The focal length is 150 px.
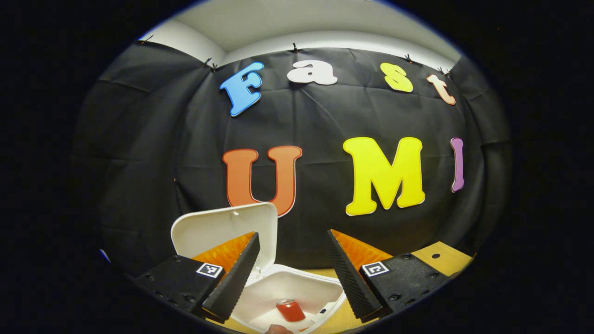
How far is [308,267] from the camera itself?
482mm

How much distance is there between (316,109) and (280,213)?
453mm

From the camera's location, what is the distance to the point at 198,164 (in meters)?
0.521

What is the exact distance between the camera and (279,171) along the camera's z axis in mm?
505

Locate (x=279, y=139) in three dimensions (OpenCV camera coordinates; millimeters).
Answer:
(-61, -129, 524)

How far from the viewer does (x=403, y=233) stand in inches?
16.69

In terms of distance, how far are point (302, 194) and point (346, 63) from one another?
2.416 feet

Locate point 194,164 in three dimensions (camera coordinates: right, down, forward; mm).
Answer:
(-428, -30, 519)

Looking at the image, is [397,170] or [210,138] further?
[210,138]

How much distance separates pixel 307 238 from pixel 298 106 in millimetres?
562

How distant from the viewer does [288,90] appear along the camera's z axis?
540mm

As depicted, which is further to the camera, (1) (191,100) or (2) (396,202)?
(1) (191,100)

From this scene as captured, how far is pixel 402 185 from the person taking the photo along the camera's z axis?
1.426 ft

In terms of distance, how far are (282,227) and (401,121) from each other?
2.172 feet

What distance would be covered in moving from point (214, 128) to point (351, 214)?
0.665 m

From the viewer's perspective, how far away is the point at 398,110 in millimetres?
474

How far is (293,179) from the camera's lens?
1.629 feet

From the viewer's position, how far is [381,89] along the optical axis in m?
0.495

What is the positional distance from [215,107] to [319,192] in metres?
0.625

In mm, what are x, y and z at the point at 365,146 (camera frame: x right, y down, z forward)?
(243, -96, 468)
